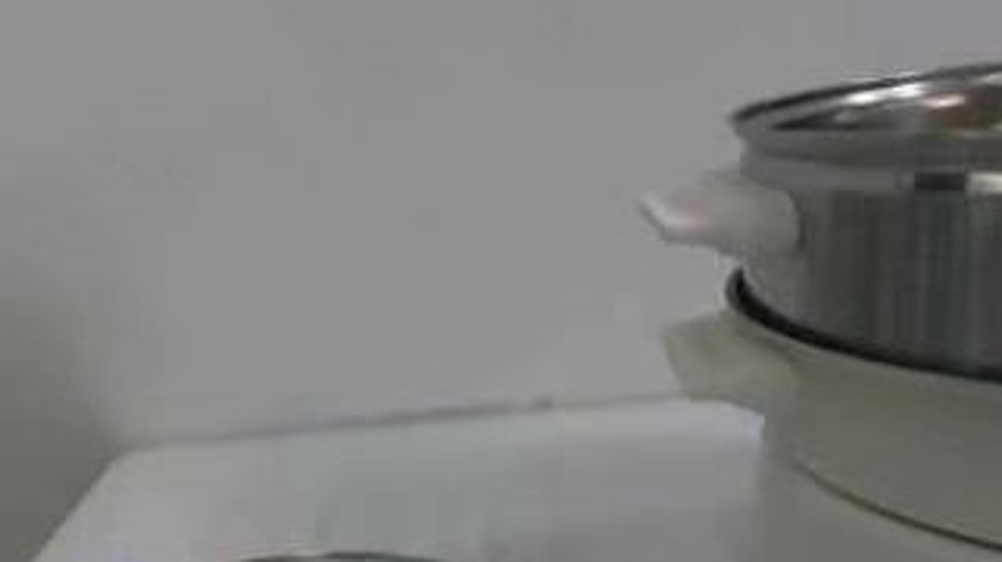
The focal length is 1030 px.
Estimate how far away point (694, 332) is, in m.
0.420
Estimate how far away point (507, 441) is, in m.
0.698
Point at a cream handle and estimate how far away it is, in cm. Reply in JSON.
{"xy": [728, 216], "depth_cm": 36.5}
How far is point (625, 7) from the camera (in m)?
0.670
